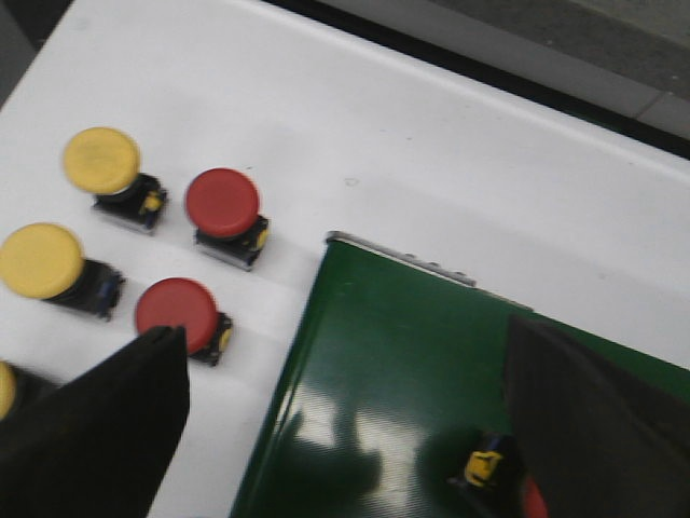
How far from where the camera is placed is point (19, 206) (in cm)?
33.2

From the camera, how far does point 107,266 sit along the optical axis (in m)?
0.295

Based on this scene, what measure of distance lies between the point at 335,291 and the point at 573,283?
183 mm

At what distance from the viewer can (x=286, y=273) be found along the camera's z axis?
1.108 feet

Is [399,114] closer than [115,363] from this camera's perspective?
No

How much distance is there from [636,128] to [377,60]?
20.2 centimetres

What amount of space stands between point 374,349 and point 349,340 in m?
0.013

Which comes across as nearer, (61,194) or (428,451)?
(428,451)

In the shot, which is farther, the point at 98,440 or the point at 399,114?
the point at 399,114

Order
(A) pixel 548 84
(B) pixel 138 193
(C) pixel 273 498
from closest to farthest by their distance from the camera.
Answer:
(C) pixel 273 498, (B) pixel 138 193, (A) pixel 548 84

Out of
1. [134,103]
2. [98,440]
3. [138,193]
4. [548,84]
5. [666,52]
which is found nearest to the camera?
[98,440]

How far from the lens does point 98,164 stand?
0.269m

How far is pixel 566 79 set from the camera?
0.385 meters

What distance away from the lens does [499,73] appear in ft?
1.325

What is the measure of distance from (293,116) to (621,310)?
259mm

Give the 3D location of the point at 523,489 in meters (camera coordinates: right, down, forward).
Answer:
(0.076, 0.108, 0.231)

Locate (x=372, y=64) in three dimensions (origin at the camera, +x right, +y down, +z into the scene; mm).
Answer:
(20, -129, 399)

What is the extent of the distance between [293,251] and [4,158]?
19.2 cm

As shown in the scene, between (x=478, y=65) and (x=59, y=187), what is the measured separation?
0.304 meters

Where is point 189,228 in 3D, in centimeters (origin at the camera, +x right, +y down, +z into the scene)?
(-10.0, -0.6, 34.0)

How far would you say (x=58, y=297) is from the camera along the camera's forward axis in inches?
10.60

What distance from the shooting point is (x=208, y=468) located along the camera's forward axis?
29.7 cm

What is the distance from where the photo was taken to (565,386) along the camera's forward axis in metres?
0.091
